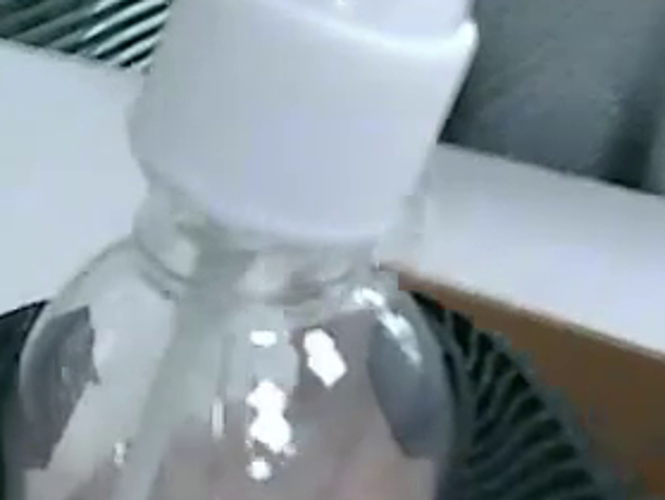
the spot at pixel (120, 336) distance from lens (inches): 3.7
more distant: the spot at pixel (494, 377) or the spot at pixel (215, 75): spot at pixel (494, 377)
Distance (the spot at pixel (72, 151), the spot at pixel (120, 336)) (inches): 18.7
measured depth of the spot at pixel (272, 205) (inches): 3.3
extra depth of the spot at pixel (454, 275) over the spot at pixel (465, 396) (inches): 13.7
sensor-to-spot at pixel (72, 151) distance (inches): 21.7
